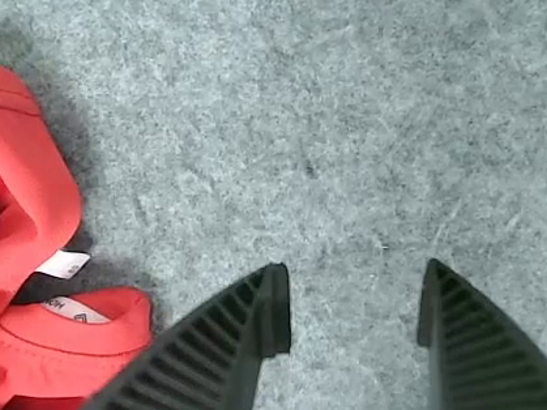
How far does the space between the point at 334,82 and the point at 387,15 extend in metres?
0.032

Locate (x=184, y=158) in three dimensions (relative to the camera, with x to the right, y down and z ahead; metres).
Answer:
(-0.035, -0.019, 0.240)

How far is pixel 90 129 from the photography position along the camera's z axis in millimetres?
241

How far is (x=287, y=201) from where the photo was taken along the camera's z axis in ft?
0.785

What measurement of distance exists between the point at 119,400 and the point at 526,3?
19.9 centimetres

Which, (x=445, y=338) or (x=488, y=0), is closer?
(x=445, y=338)

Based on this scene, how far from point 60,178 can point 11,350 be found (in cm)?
6.6

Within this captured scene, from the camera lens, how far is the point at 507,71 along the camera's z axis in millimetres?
219

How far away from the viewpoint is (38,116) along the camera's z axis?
0.229 m

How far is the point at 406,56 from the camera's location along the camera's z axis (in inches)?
8.73

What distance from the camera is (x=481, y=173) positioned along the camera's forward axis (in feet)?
0.750

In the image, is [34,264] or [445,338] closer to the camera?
[445,338]

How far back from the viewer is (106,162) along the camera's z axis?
24.3cm

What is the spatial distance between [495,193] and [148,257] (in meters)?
0.144

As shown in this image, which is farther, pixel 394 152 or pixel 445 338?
pixel 394 152

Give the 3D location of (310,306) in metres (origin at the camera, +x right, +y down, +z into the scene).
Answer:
(0.015, 0.042, 0.248)

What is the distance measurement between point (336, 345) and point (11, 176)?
14.1cm

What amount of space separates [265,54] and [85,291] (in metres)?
0.124

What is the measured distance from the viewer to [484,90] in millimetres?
221

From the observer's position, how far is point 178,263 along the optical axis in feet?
0.821

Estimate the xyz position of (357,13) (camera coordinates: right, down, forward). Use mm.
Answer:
(32, -73, 220)
